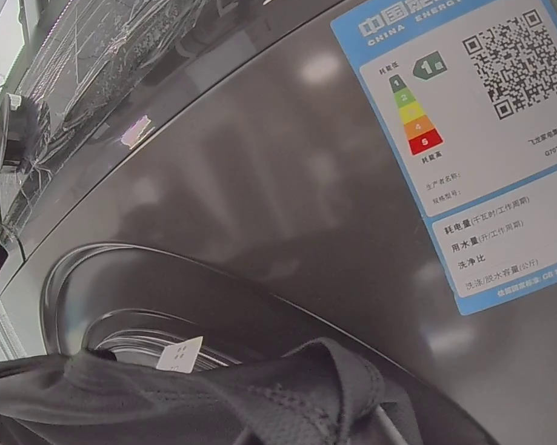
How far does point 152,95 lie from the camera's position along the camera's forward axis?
0.128 metres

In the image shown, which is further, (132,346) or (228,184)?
(132,346)

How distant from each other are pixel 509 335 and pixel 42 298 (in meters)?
0.346

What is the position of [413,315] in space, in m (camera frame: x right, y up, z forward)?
(0.048, -0.034, 0.106)

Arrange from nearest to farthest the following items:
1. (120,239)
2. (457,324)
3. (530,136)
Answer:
(530,136)
(457,324)
(120,239)

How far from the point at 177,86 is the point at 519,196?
0.132 meters

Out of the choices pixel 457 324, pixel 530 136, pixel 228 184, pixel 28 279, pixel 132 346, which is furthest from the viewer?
pixel 28 279

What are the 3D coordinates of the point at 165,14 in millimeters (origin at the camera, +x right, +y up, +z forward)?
(-47, 81, 107)

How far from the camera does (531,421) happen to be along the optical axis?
0.094 metres

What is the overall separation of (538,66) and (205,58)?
0.381ft

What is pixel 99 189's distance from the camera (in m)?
0.163

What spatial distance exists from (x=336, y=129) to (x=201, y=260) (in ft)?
0.280

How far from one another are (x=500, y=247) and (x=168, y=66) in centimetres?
14.2

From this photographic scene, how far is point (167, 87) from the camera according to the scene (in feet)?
0.404

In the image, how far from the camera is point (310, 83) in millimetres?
99

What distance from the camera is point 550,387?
88mm

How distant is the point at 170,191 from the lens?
5.50 inches

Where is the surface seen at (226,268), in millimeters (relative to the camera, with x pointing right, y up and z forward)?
(-23, -20, 139)

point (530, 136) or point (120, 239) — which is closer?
point (530, 136)

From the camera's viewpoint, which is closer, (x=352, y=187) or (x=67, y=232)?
(x=352, y=187)

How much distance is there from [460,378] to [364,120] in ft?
0.342

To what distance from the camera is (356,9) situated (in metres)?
0.086

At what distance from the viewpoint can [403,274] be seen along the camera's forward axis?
103mm
